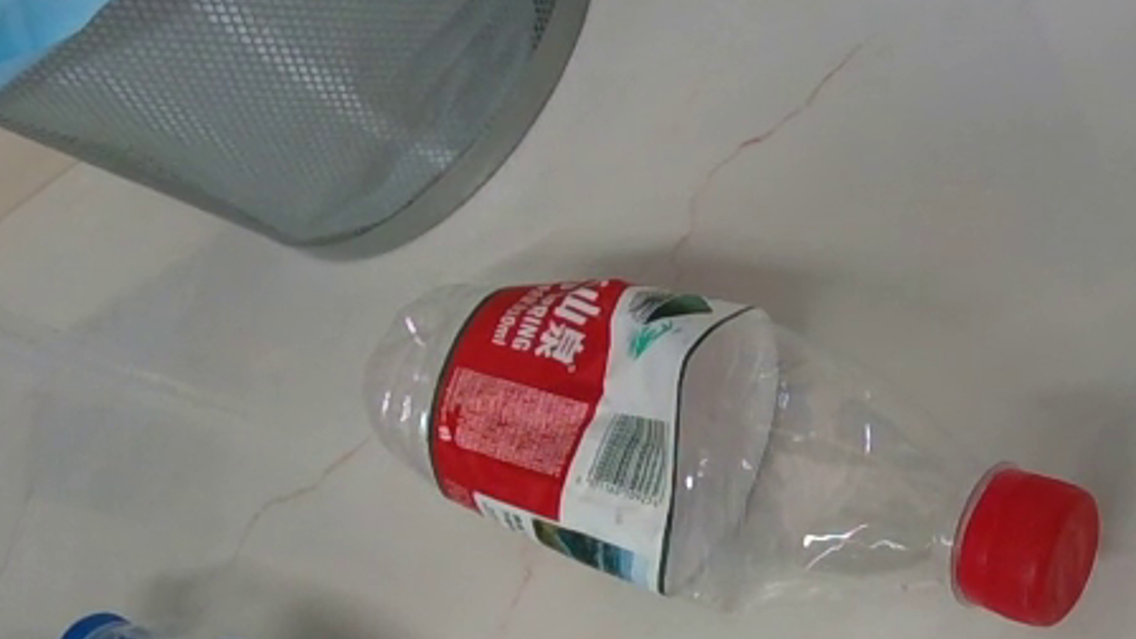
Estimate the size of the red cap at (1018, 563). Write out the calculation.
Real size ≈ 3.0 cm
Edges: (1002, 614), (1048, 477)
Apparent size = sqrt((1048 - 1002)^2 + (614 - 477)^2) = 145 px
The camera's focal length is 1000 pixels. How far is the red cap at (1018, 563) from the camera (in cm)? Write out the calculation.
Distance from the camera = focal length * real size / apparent size = 1000 * 3.0 / 145 = 20.7 cm
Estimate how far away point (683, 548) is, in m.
0.261
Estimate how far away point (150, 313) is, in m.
0.518
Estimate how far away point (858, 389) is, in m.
0.279
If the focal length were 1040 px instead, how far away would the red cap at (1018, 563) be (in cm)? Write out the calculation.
Distance from the camera = focal length * real size / apparent size = 1040 * 3.0 / 145 = 21.5 cm
